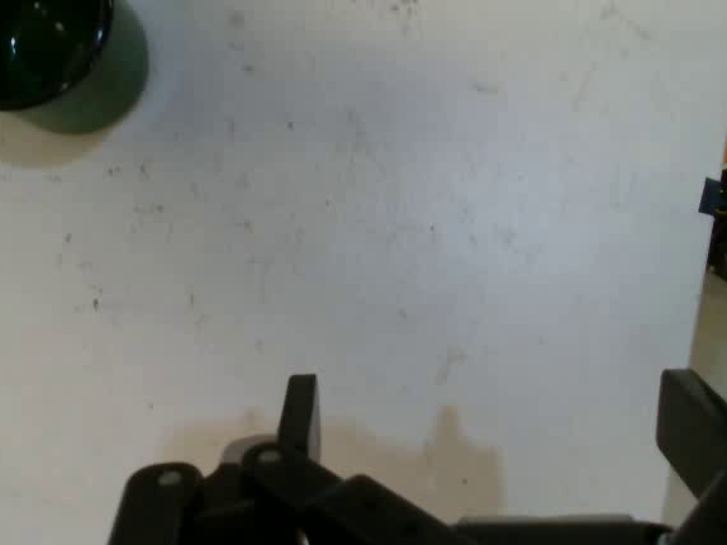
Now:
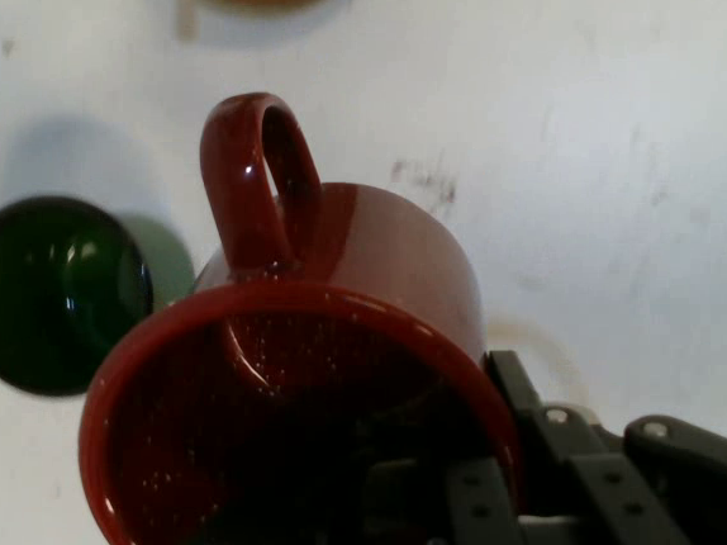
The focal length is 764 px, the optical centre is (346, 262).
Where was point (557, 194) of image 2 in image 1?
[515, 5]
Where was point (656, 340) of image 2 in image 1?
[596, 149]
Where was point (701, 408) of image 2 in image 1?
[633, 217]
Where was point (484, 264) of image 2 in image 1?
[440, 66]
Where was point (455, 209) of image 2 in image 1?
[416, 12]
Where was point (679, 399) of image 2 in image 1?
[613, 207]
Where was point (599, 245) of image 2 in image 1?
[550, 55]
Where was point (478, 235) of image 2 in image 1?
[436, 38]
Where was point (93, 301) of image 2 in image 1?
[38, 70]
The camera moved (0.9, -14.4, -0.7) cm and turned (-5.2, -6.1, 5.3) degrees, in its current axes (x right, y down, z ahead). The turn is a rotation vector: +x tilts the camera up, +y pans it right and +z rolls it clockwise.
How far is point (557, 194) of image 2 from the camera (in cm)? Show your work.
Same point in image 1: (515, 5)
Lens distortion: small
Corrected for the turn = (515, 5) rotated by (5.2, 6.1, -5.3) degrees = (581, -103)
Parallax in y = -103 - 194 = -297 px
Pixels from centre = -103 - 262 = -365 px
Depth = (focal length × move down - pixels from centre × move ahead) / parallax = (764 × (-14.4) - (-365) × (-0.7)) / (-297) = (-11001.6 - 255.5) / (-297) = -11257.1 / (-297) = 37.9 cm
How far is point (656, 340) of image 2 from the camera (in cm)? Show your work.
Same point in image 1: (596, 149)
Lens distortion: small
Corrected for the turn = (596, 149) rotated by (5.2, 6.1, -5.3) degrees = (680, 43)
Parallax in y = 43 - 340 = -297 px
Pixels from centre = 43 - 262 = -219 px
Depth = (focal length × move down - pixels from centre × move ahead) / parallax = (764 × (-14.4) - (-219) × (-0.7)) / (-297) = (-11001.6 - 153.3) / (-297) = -11154.9 / (-297) = 37.6 cm
